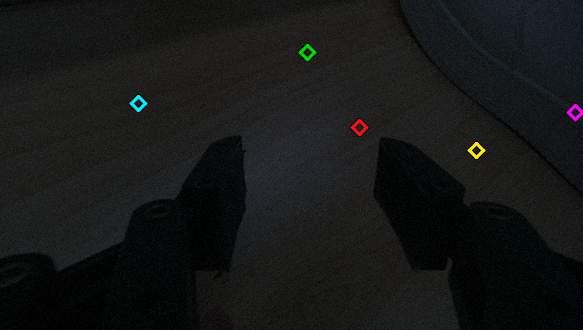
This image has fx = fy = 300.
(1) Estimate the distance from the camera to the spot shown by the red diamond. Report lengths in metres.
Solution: 0.175 metres
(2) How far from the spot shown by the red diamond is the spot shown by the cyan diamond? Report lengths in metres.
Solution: 0.118 metres
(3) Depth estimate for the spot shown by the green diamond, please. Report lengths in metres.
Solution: 0.192 metres
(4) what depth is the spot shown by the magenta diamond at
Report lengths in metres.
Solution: 0.162 metres
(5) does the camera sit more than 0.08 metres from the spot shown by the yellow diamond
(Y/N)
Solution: Y
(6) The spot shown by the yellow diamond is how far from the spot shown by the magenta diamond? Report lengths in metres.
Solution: 0.051 metres
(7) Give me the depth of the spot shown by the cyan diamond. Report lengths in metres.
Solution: 0.141 metres
